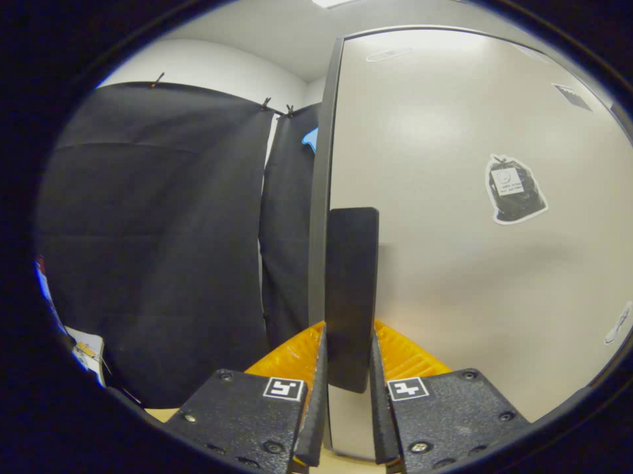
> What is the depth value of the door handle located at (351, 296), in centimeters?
12.1 cm or so.
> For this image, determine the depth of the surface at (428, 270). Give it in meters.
0.125 m from the camera.
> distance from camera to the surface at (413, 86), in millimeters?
Somewhere near 133 mm.
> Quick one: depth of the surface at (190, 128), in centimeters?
Approximately 68.6 cm.
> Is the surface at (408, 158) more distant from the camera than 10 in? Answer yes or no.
No.
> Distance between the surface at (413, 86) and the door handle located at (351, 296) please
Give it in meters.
Around 0.212 m.
